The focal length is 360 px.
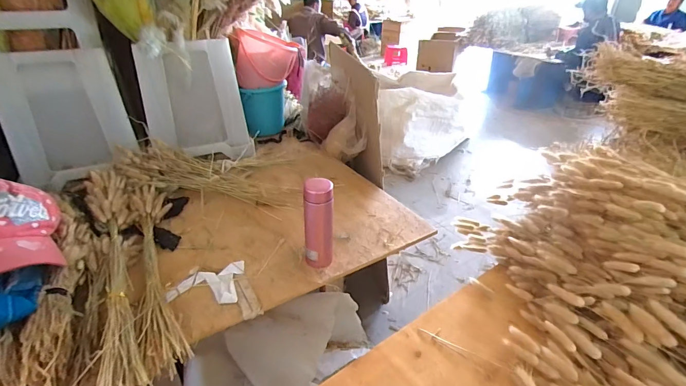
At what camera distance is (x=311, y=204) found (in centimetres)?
71.2

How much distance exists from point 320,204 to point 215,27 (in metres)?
0.701

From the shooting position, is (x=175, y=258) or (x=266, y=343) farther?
(x=266, y=343)

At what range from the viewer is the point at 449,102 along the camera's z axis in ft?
7.161

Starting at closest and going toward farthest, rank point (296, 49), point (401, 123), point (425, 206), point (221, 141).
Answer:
1. point (221, 141)
2. point (296, 49)
3. point (425, 206)
4. point (401, 123)

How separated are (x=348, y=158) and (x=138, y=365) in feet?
2.718

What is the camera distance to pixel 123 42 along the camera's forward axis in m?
0.995

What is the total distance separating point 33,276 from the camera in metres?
0.573

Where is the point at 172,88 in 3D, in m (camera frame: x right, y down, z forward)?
(-0.474, -0.291, 1.009)

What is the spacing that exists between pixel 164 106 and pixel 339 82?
0.570 meters

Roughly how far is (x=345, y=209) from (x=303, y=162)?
31.3cm

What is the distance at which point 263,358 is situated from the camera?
102.8 cm

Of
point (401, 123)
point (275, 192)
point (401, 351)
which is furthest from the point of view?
point (401, 123)

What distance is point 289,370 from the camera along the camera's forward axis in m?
1.020

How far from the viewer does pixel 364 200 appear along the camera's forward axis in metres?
0.986

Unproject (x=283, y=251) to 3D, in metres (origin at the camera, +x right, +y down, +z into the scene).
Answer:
(-0.133, 0.131, 0.805)

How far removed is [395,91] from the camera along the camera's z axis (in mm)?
2211

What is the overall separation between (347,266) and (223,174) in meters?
0.451

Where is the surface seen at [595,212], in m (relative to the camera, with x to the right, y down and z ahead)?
(0.454, 0.035, 0.654)

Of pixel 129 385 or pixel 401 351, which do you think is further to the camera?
pixel 401 351

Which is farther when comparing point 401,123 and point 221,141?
point 401,123

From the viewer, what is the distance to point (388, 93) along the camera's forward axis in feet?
7.335

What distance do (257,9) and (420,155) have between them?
4.398 ft
